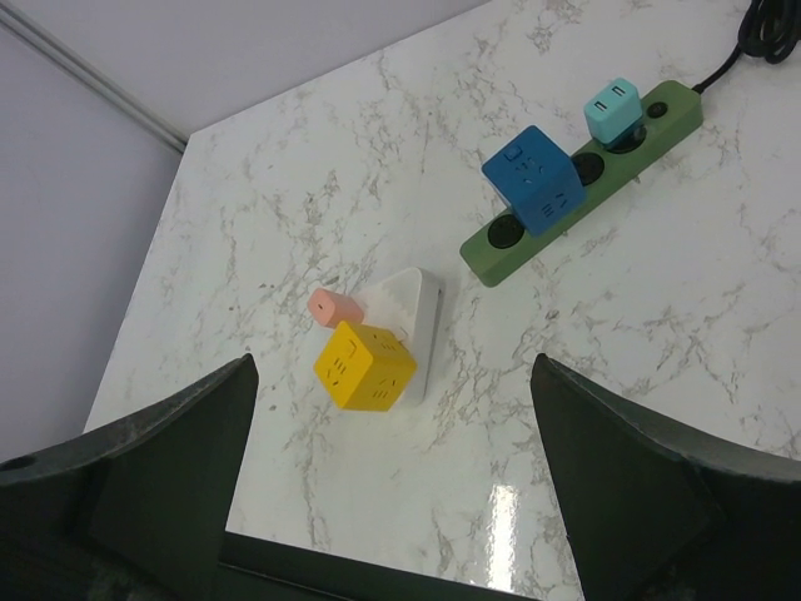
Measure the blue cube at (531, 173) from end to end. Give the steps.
True size ≈ 7.9 cm
Endpoints: (508, 144), (564, 214)
Apparent size = √((564 − 508)² + (214 − 144)²) = 90 px
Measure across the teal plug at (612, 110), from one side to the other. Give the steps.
True size ≈ 4.5 cm
Endpoints: (598, 93), (630, 132)
Apparent size = √((630 − 598)² + (132 − 93)²) = 50 px
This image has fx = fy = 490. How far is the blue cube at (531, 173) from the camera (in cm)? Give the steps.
Distance from the camera = focal length × true size ÷ apparent size = 490 × 7.9 ÷ 90 = 43.0 cm
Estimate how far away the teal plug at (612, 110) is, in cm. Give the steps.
Distance from the camera = focal length × true size ÷ apparent size = 490 × 4.5 ÷ 50 = 44.1 cm
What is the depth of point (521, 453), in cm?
40.8
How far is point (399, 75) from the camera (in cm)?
70.7
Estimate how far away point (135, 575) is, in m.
0.083
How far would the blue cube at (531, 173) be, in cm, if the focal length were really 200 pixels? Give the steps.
Distance from the camera = focal length × true size ÷ apparent size = 200 × 7.9 ÷ 90 = 17.6 cm
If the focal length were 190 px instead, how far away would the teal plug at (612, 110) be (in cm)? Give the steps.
Distance from the camera = focal length × true size ÷ apparent size = 190 × 4.5 ÷ 50 = 17.1 cm
